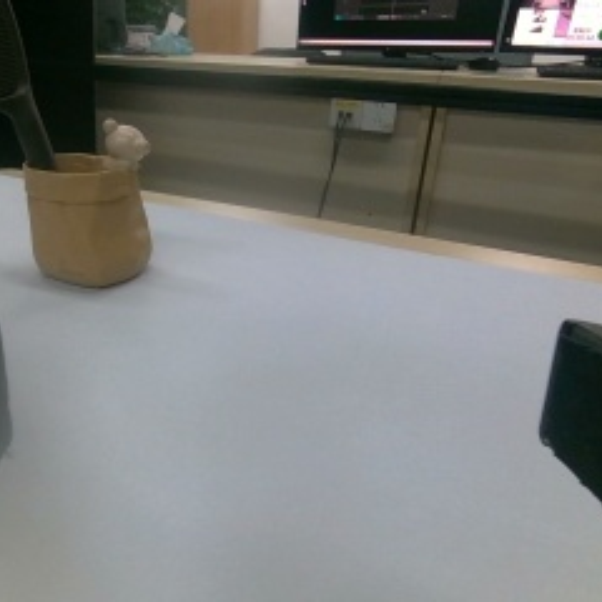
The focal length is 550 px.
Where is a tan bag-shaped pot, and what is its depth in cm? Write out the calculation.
Location: (91, 234)
Edges: (30, 225), (145, 212)
Size in the image = sqrt((145 - 30)**2 + (225 - 212)**2) = 116 px
Physical size ~ 7.7 cm
Depth = focal length * physical size / size in the image = 550 * 7.7 / 116 = 36.5 cm
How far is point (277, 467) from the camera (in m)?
0.224
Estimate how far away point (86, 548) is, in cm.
18.8
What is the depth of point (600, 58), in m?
1.406
